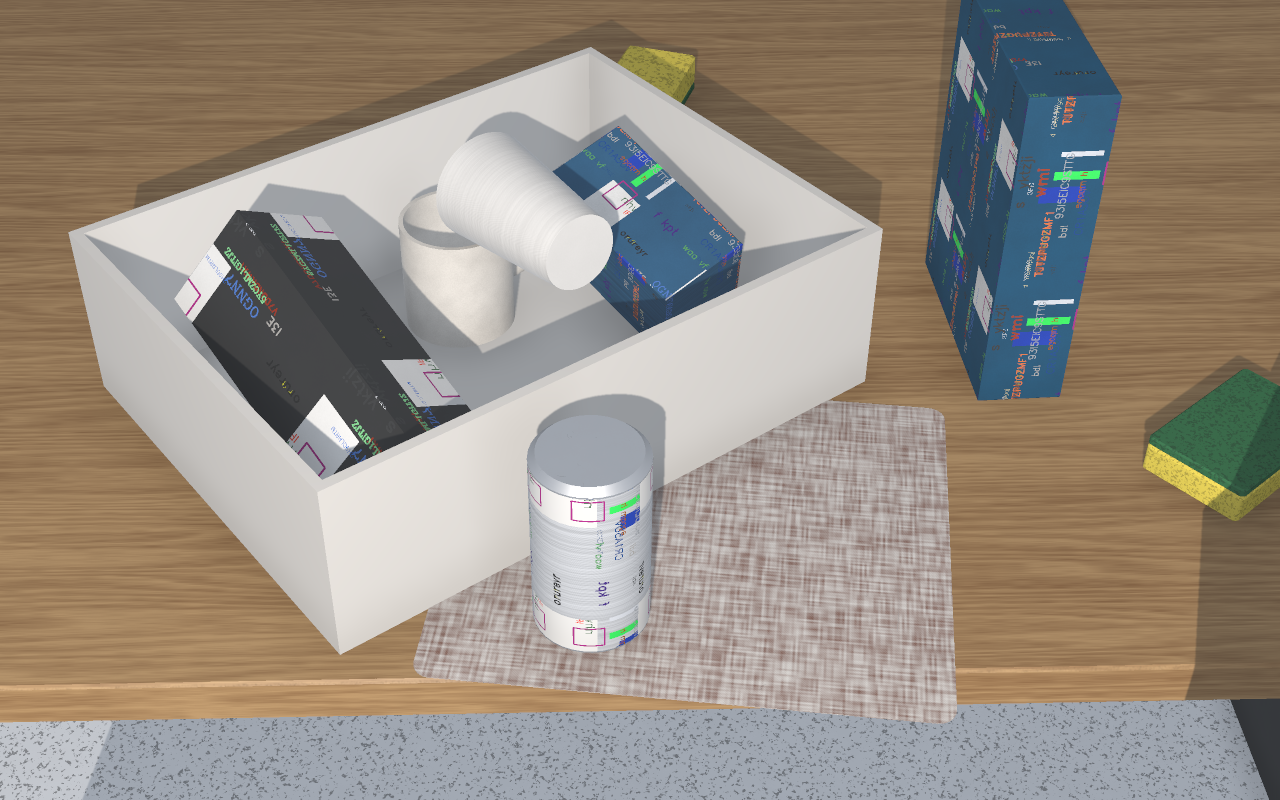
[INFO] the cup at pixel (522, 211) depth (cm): 106
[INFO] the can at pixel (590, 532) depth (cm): 90
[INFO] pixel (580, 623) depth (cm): 95
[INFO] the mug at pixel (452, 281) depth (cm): 114
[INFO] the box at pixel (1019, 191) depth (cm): 104
